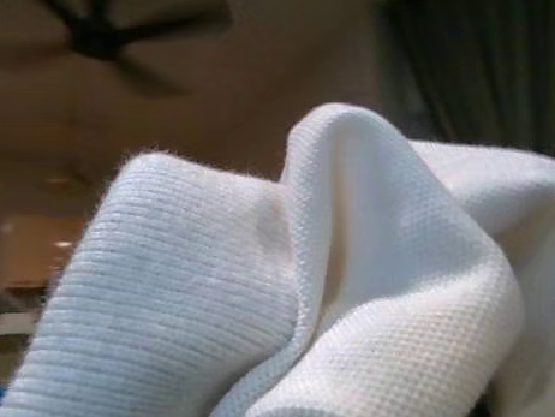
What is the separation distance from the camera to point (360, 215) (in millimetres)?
69

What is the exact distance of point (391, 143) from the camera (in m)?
0.07

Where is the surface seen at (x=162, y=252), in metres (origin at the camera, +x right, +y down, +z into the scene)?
(-0.014, 0.005, 0.058)

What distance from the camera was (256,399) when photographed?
58 mm

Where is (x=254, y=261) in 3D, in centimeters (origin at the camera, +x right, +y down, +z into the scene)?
(-0.3, 0.7, 6.2)

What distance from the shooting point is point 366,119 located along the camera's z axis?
0.239 ft

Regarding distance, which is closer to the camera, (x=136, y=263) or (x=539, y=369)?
(x=136, y=263)

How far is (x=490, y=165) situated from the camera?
79mm

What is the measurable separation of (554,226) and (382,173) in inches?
1.11

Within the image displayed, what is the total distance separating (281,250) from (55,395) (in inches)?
1.30

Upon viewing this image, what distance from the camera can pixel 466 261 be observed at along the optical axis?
6.3 centimetres

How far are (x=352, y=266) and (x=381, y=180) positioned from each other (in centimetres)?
1.3

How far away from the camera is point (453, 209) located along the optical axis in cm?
6.6

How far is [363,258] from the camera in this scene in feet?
0.22

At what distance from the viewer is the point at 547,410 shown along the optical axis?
0.08 meters

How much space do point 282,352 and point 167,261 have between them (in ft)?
0.06

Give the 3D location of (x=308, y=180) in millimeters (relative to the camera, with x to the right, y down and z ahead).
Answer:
(4, -4, 68)

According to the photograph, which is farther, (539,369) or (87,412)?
(539,369)
